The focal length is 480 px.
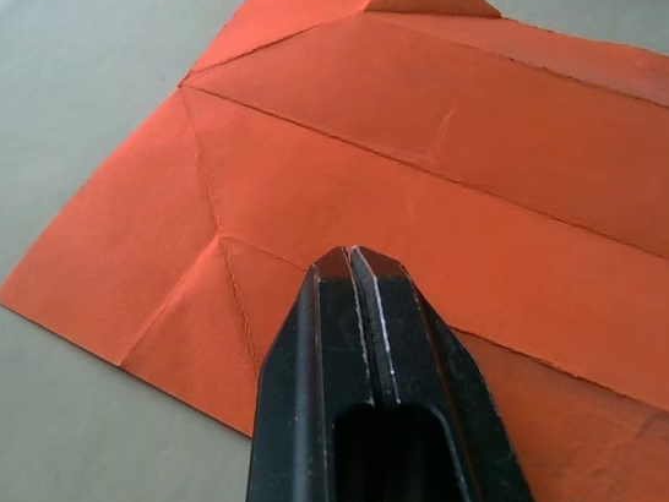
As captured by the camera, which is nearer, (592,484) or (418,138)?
(592,484)

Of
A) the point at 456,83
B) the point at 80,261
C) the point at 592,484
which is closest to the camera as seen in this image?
the point at 592,484

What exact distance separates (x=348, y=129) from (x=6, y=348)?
0.301 feet

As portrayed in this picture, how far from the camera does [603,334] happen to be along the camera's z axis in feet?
0.31

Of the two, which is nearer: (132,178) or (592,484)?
(592,484)

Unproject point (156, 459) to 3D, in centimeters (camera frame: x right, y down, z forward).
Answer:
(-3.2, 3.8, 8.6)

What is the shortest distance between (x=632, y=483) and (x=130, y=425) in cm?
8.8

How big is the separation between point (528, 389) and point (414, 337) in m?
0.04

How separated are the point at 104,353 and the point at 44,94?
87mm

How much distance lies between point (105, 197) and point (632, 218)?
121mm

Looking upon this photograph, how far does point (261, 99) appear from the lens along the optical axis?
0.13 m

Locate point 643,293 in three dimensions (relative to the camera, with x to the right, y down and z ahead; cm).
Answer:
(6.2, 0.8, 9.9)

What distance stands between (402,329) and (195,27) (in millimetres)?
127

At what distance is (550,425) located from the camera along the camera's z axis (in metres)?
0.09

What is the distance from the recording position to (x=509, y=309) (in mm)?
97

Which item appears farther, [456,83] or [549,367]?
[456,83]

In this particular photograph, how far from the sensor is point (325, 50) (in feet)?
0.43

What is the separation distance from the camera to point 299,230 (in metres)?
0.11

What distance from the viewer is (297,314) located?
78 millimetres

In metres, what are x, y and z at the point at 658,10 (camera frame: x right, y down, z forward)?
(0.099, -0.074, 0.147)

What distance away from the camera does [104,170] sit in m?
0.12

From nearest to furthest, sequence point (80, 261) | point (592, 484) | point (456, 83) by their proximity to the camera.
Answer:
point (592, 484) < point (80, 261) < point (456, 83)

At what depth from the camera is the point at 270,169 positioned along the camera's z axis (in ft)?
0.38
